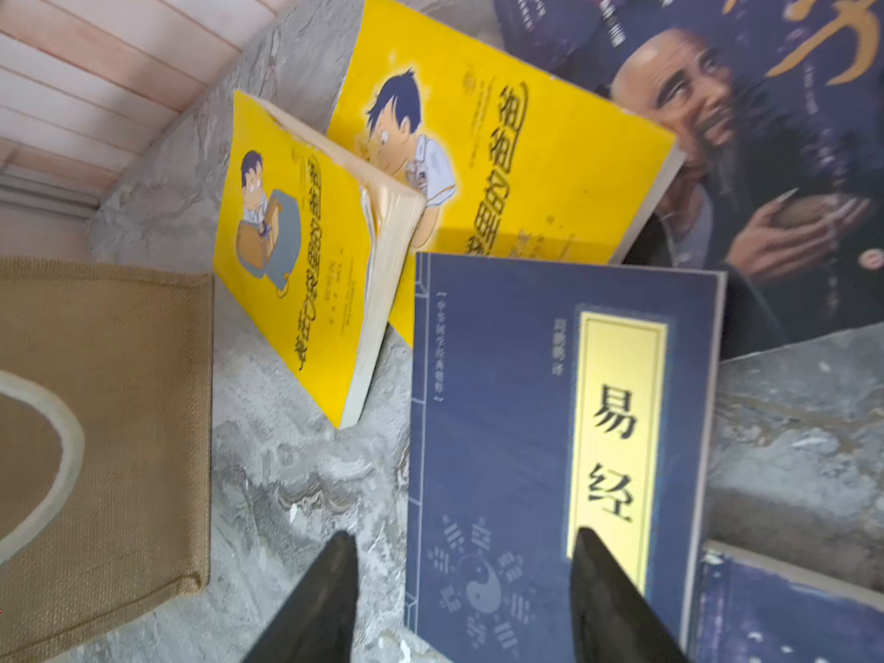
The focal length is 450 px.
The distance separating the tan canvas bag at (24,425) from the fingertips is 14.2 in.
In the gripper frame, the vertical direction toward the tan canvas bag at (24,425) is down.
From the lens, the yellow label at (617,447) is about 6.4 in away.
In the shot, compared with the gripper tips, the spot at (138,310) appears higher.
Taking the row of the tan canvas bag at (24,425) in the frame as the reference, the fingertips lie below it.
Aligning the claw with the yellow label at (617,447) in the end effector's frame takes 2.1 in to the right and 1.2 in down.
